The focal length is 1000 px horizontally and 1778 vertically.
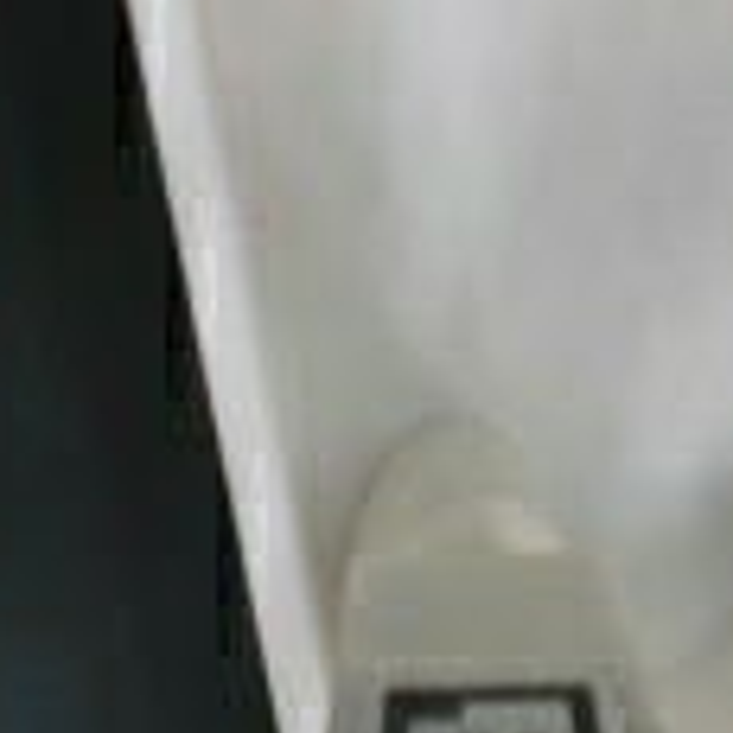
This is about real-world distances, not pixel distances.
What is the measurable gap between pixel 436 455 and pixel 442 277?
0.015 meters

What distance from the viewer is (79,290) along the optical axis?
0.151 meters

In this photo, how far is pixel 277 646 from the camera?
0.132 meters

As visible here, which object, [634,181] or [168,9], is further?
[634,181]

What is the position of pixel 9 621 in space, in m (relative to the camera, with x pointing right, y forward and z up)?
(-0.054, 0.156, -0.022)

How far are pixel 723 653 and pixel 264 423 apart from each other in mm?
84

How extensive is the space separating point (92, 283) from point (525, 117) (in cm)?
6.6

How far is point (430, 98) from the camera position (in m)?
0.151

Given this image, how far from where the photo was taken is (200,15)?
0.483 ft

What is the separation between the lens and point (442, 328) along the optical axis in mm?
155

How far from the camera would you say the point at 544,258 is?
156 mm

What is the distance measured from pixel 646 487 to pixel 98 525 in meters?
0.087

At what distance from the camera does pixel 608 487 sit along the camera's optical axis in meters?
0.161

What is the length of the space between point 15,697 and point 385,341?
0.213 feet

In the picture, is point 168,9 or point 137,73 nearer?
point 168,9

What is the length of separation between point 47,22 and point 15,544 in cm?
4.4

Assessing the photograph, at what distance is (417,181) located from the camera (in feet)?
0.500

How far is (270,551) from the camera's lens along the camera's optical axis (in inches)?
5.15

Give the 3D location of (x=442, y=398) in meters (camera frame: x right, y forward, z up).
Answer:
(0.012, 0.157, -0.003)

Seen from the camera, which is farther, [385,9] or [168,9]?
[385,9]

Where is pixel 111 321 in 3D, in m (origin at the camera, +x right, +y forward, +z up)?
(-0.038, 0.152, 0.004)
